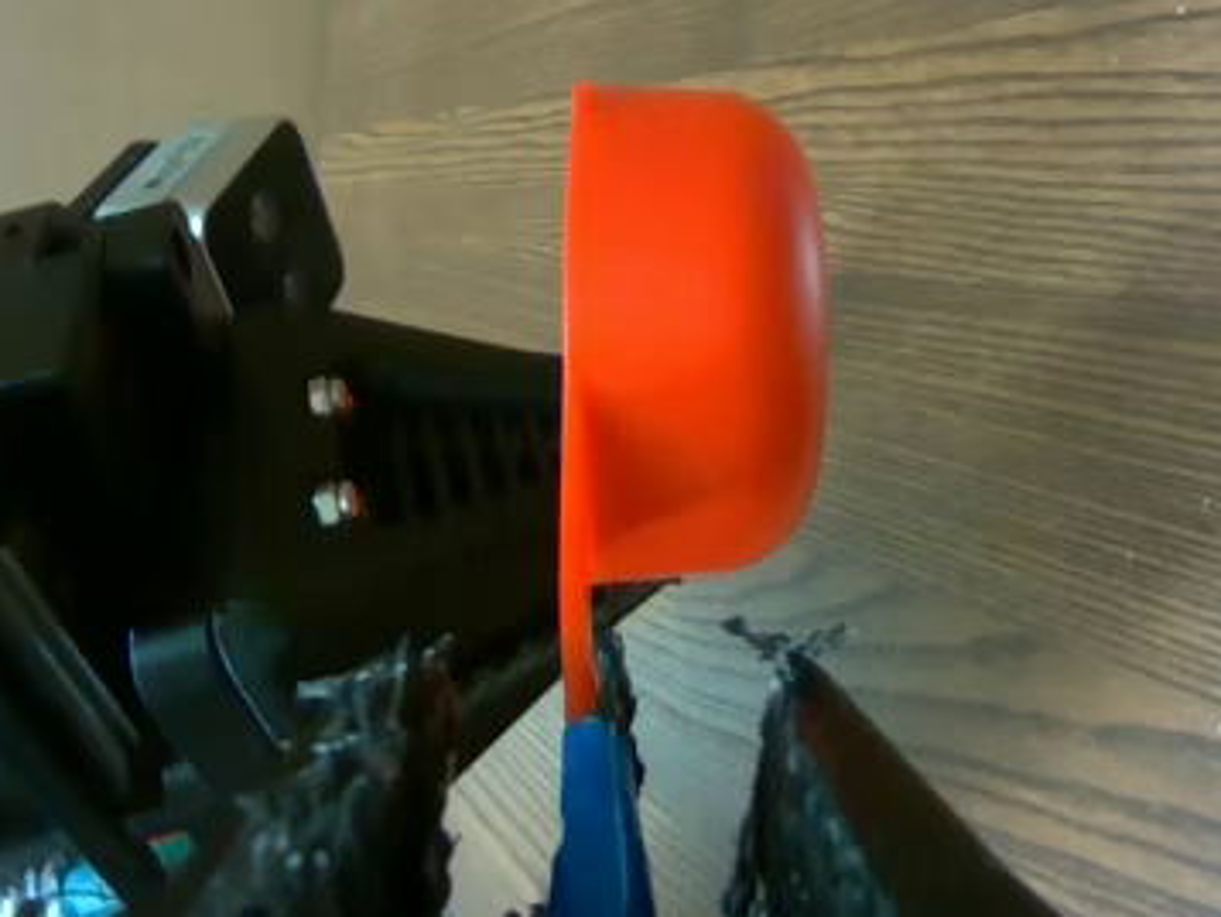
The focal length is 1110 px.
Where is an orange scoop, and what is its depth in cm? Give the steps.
Position in the image: (699, 330)
Edges: (566, 403), (823, 407)
Apparent span = √((823 - 566)² + (407 - 403)²) = 257 px
True span ≈ 2.9 cm
Distance = focal length · true span / apparent span = 1110 · 2.9 / 257 = 12.5 cm
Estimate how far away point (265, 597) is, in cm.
12.0
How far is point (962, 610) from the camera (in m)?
0.308
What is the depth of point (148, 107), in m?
0.758
